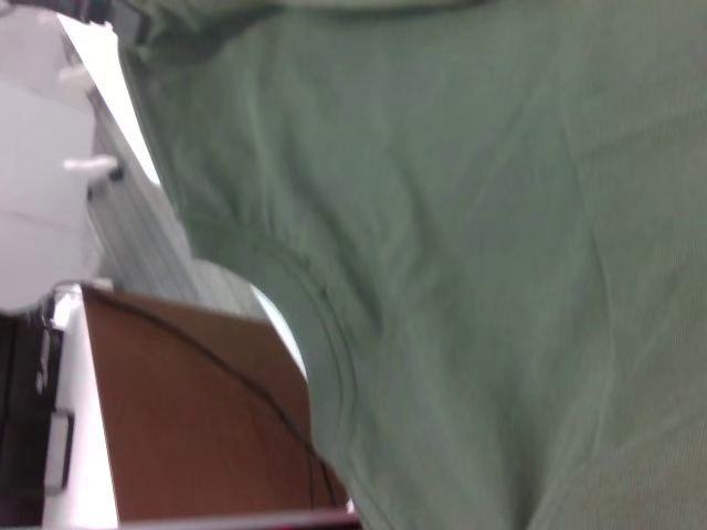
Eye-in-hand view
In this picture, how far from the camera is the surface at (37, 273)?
7 ft.

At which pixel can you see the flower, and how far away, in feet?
Flower not found.

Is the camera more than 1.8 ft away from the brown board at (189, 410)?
Yes.

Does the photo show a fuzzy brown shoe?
No.

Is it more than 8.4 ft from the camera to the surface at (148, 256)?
No.

